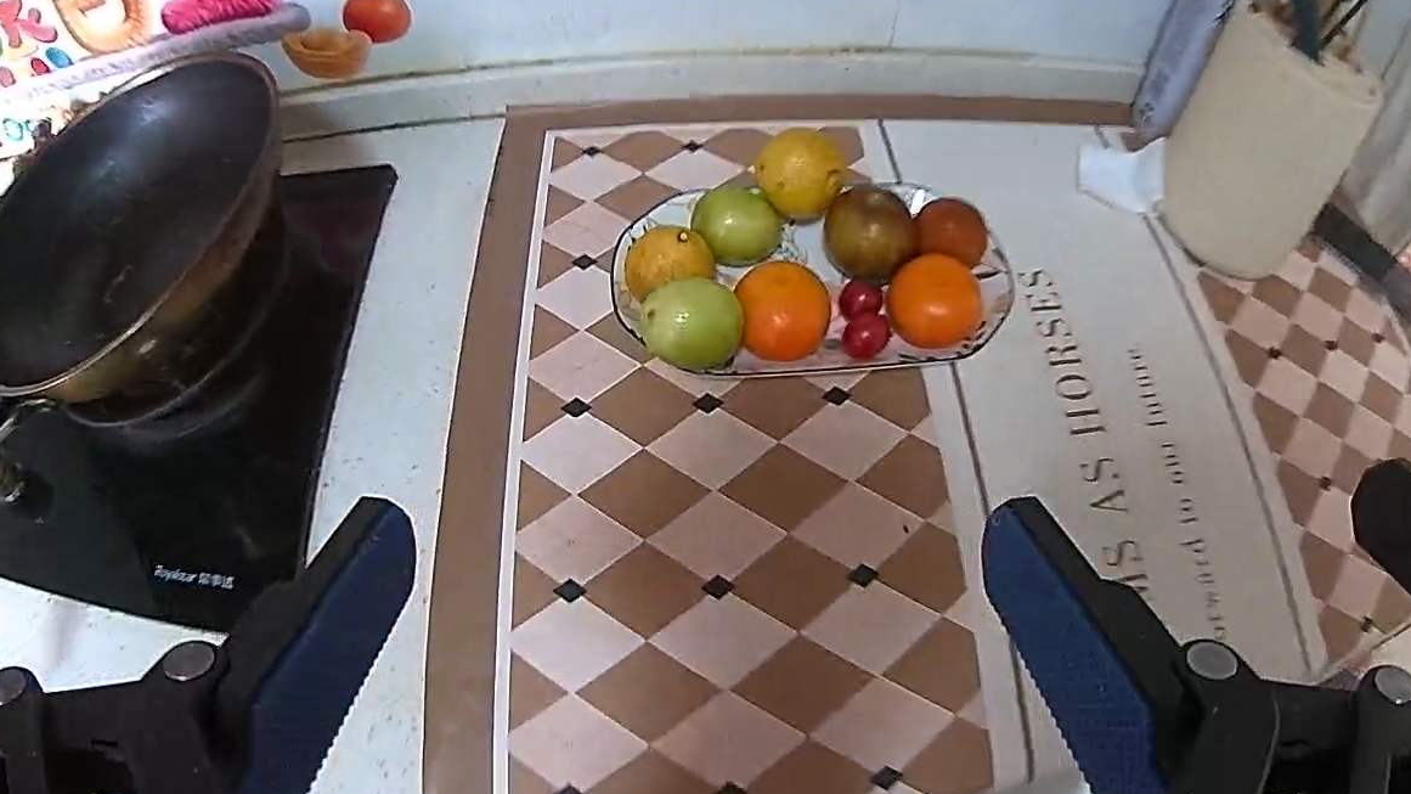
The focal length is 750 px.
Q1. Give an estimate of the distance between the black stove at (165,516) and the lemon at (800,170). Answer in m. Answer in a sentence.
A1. The distance from the black stove at (165,516) to the lemon at (800,170) is 0.508 m.

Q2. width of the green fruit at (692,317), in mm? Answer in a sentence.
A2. The green fruit at (692,317) measures 60 mm across.

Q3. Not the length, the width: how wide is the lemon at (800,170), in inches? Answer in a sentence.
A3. Edge to edge, the lemon at (800,170) spans 2.3 in.

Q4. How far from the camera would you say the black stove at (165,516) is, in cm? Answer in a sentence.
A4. In this image, the depth of the black stove at (165,516) is roughly 40.9 cm.

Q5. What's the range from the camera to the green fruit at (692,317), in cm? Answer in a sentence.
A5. Along the camera's viewing axis, the green fruit at (692,317) is 43.0 cm out.

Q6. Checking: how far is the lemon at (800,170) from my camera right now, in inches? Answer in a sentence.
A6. The depth of the lemon at (800,170) is 19.3 in.

